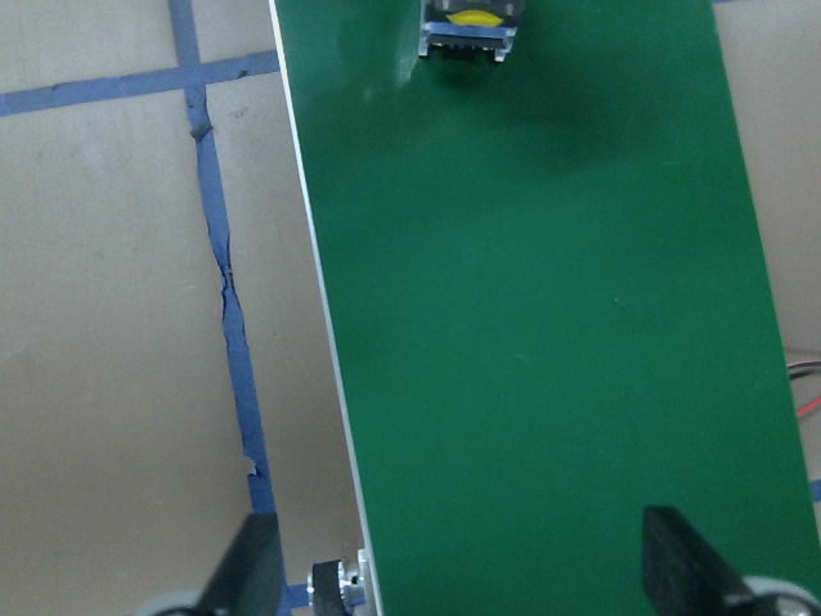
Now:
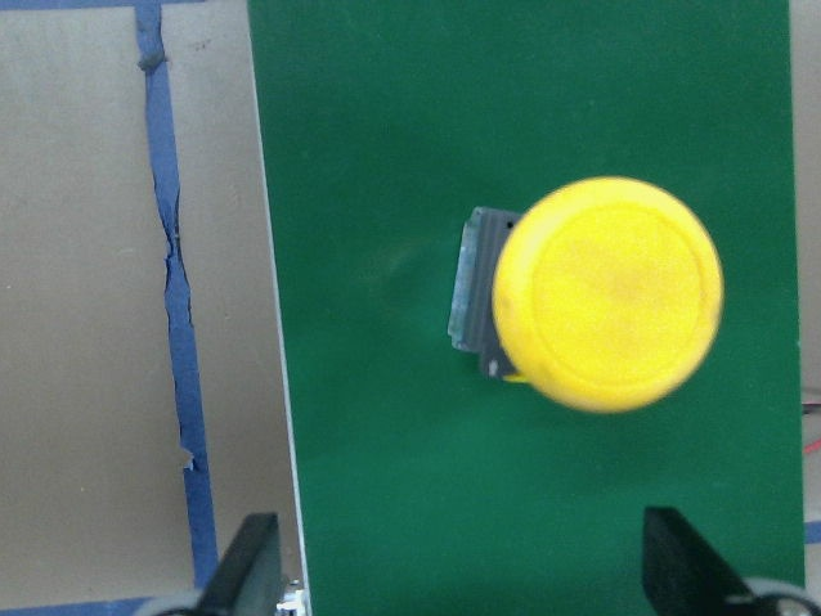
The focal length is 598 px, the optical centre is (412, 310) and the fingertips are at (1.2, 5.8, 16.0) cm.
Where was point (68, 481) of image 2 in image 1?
[147, 496]
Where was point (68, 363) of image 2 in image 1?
[143, 390]
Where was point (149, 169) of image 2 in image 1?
[204, 218]
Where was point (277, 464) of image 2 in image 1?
[332, 465]
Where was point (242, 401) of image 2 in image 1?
[295, 410]
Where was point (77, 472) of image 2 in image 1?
[155, 488]
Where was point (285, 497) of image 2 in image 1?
[339, 494]
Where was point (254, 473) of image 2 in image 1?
[310, 475]
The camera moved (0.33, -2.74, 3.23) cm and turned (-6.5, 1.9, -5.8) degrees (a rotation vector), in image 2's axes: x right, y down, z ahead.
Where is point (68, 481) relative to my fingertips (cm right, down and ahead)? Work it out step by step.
Same point in image 1: (147, 496)
Lens distortion: small
Without the rotation = (147, 496) rotated by (6.5, -1.9, 5.8) degrees = (116, 398)
Shift in y = 398 - 481 = -83 px
Pixels from centre = 398 - 310 = 88 px
Depth = (focal length * move down - pixels from centre * move ahead) / shift = (598 * (-2.74) - 88 * 3.23) / (-83) = (-1638.52 - 284.24) / (-83) = -1922.76 / (-83) = 23.2 cm
Right of the camera = (x - centre x) * depth / focal length = (68 - 412) * 23.2 / 598 = -13.3 cm
Down from the camera = (y - centre y) * depth / focal length = (481 - 310) * 23.2 / 598 = 6.6 cm
Offset = (right, down, depth) - fingertips = (-13.3, 6.6, 23.2) - (1.2, 5.8, 16.0) = (-14.5, 0.8, 7.2) cm
Is that point where the fingertips would close? no
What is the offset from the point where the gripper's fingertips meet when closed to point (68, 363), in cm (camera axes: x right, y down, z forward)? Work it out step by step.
Same point in image 1: (143, 390)
Lens distortion: small
Without the rotation = (143, 390) rotated by (6.5, -1.9, 5.8) degrees = (117, 294)
Shift in y = 294 - 363 = -69 px
Pixels from centre = 294 - 310 = -16 px
Depth = (focal length * move down - pixels from centre * move ahead) / shift = (598 * (-2.74) - (-16) * 3.23) / (-69) = (-1638.52 - (-51.68)) / (-69) = -1586.84 / (-69) = 23.0 cm
Right of the camera = (x - centre x) * depth / focal length = (68 - 412) * 23.0 / 598 = -13.2 cm
Down from the camera = (y - centre y) * depth / focal length = (363 - 310) * 23.0 / 598 = 2.0 cm
Offset = (right, down, depth) - fingertips = (-13.2, 2.0, 23.0) - (1.2, 5.8, 16.0) = (-14.4, -3.8, 7.0) cm
Is that point where the fingertips would close? no
